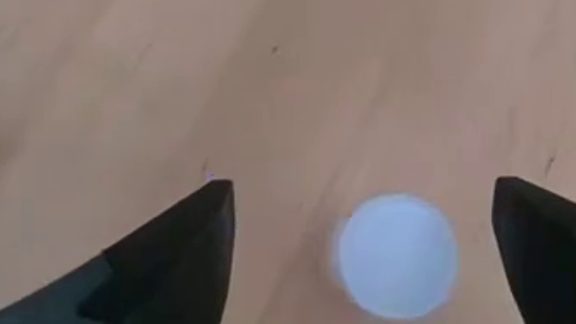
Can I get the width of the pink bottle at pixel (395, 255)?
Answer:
Roughly 2.7 centimetres.
